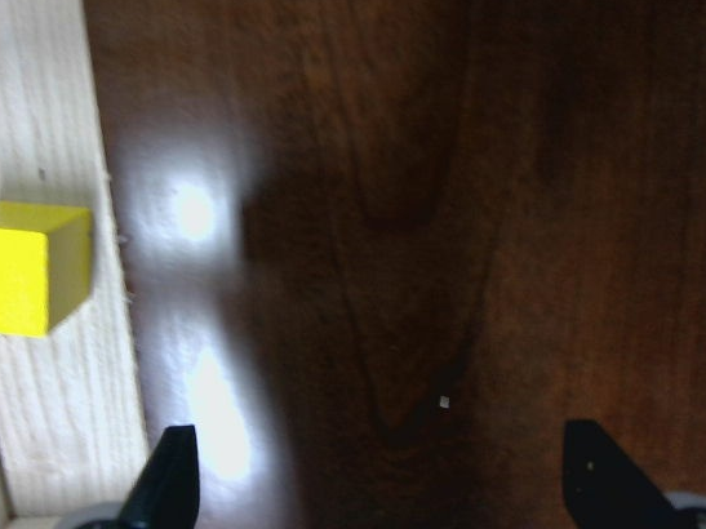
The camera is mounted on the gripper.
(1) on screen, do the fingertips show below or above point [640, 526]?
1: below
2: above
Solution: 2
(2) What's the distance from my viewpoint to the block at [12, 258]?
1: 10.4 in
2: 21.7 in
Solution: 1
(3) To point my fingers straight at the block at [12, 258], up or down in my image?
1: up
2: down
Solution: 1
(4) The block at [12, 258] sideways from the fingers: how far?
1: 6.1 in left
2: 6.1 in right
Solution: 1
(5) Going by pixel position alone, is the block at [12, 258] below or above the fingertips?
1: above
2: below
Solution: 1
